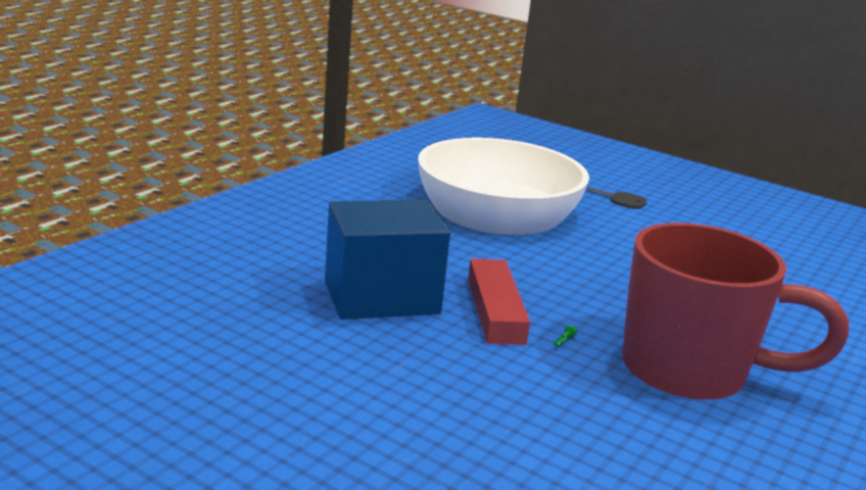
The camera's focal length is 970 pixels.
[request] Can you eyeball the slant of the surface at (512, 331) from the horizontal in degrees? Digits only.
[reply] 90
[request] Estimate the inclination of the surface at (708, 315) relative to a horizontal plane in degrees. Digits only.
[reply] 87
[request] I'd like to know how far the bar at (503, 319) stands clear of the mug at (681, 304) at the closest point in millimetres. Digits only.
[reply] 51
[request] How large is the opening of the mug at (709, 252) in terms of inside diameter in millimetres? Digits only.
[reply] 70
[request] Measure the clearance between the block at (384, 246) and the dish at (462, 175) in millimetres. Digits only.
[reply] 77
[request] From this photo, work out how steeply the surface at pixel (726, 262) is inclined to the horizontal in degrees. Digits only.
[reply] 87
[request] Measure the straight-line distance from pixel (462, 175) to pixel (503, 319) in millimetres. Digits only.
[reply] 240
